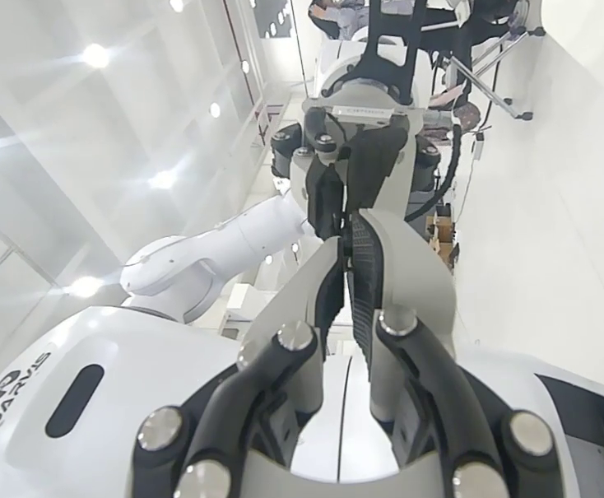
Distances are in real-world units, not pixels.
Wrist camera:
Now find how far point 360,365 is from point 496,116.
3.006 m
What distance separates point 20,311 from the camera?
4.738 m
From this vantage point, how far off is point 207,269?
0.589 m
If you measured from the camera, would point 496,116 or point 350,409 be closer?
Point 350,409
From the camera's point of view, is point 360,365 or point 311,338 farther away?
Point 360,365
is the camera less than 0.2 m away from point 420,300
Yes or no?
Yes
How far is point 420,300 away from point 207,269?
0.524 m
